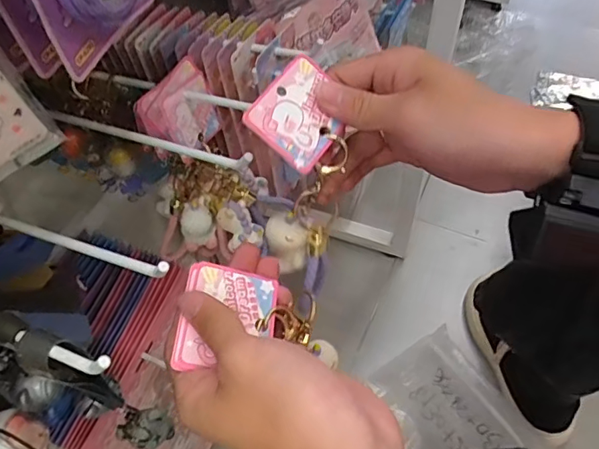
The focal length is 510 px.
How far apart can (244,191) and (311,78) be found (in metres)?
0.159

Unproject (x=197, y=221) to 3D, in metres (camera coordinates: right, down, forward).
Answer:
(-0.088, -0.003, 0.441)

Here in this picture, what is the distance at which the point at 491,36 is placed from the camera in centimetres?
119.3

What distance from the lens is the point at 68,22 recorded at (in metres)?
0.243

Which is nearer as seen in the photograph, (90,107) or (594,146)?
(594,146)

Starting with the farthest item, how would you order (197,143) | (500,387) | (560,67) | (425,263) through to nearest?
(560,67), (425,263), (500,387), (197,143)

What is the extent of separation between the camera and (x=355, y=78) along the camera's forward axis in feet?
1.021

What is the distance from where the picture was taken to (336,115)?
0.305m

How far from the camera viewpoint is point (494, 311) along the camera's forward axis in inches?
25.65

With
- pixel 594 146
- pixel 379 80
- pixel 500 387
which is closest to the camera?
pixel 594 146

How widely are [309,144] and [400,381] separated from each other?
0.641 metres

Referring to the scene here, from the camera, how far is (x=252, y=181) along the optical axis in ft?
1.520

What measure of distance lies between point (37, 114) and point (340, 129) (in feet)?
0.537

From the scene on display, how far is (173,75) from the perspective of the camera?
384mm

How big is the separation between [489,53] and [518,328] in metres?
0.789

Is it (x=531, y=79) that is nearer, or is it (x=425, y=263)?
(x=425, y=263)

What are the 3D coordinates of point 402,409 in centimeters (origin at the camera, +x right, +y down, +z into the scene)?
(16.7, 30.0, 82.5)

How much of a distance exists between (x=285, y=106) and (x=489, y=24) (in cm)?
110.7

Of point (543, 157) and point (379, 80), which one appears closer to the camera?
point (543, 157)

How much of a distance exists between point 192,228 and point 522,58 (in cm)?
107.2

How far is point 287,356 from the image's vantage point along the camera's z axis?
22.6 centimetres

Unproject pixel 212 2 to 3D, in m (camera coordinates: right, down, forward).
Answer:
(-0.081, -0.206, 0.470)

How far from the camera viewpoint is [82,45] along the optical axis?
257 mm
